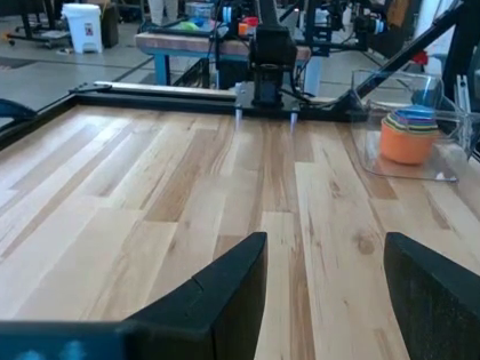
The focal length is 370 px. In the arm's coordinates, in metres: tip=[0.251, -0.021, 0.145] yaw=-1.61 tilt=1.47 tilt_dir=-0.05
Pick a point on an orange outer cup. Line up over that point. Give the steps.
Orange outer cup: pixel (405, 148)
Where the gripper would land: below the image
Gap right in the image ≈ 0.149 m
Gap up in the image ≈ 0.402 m
Image right, in the arm's axes = (cos(yaw), sin(yaw)) = (cos(-1.61), sin(-1.61)) = (-0.039, -0.999)
Image up, in the arm's axes = (-sin(yaw), cos(yaw)) = (0.999, -0.039)
Move = gap right * image right + gap up * image up = 0.149 * (-0.039, -0.999) + 0.402 * (0.999, -0.039) = (0.396, -0.165) m
Goal = tip + move = (0.251, -0.021) + (0.396, -0.165) = (0.647, -0.186) m
Length of the move = sqrt(0.396^2 + (-0.165)^2) = 0.429 m
Lined up before the move (within 0.02 m)? 0.429 >= 0.02, so no
